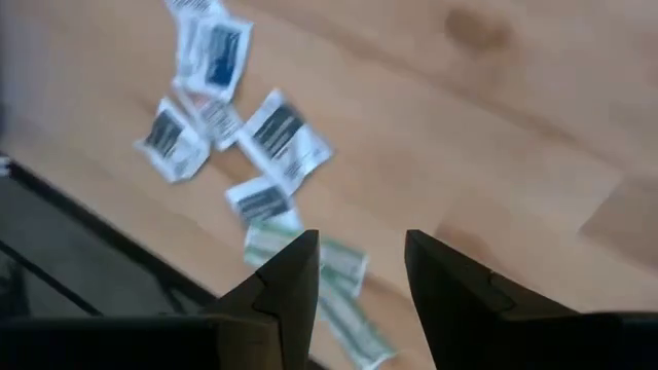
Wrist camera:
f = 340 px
**Rotate this image 180 degrees: would the small white packet at (280, 142) then appear lower than the crinkled white packet at (220, 36)?**
No.

**Gust hitting the crinkled white packet at (220, 36) on its outward-facing side: would it move right or left in the photo?**
Right.

**Suppose a sheet of paper hides the photo's right half. Would most of the crinkled white packet at (220, 36) be hidden?**
No.

